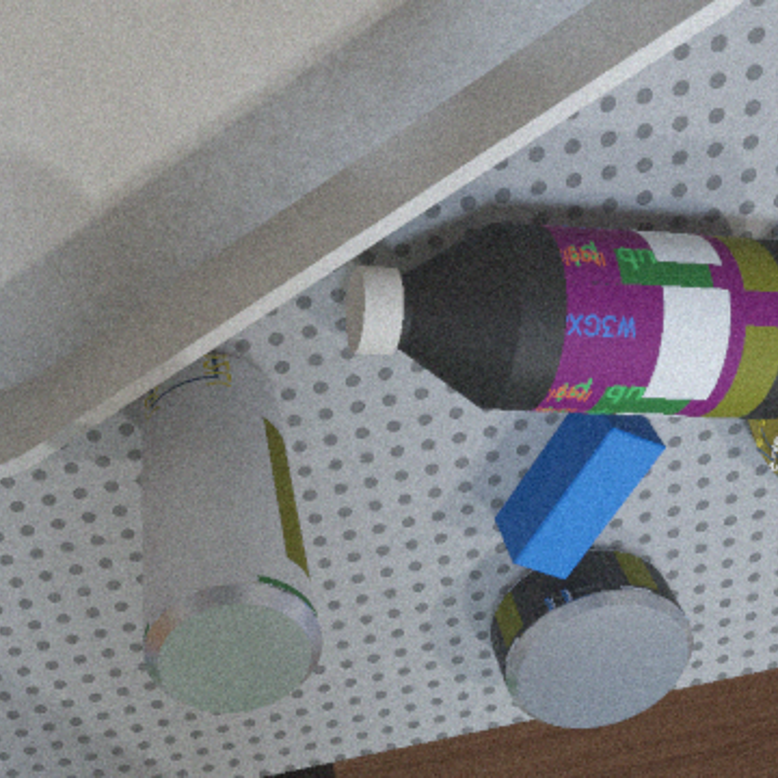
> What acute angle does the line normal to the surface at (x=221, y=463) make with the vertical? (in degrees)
90 degrees
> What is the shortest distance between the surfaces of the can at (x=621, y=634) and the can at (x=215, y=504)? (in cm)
14cm
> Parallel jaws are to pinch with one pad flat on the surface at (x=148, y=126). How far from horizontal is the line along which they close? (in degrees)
90 degrees
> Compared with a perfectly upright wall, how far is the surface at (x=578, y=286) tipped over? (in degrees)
41 degrees
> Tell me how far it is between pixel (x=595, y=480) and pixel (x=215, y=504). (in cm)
17cm
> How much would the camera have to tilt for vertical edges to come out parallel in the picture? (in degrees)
55 degrees
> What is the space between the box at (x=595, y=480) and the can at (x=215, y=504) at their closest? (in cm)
11cm
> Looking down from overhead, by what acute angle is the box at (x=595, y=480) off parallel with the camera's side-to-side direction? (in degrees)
61 degrees
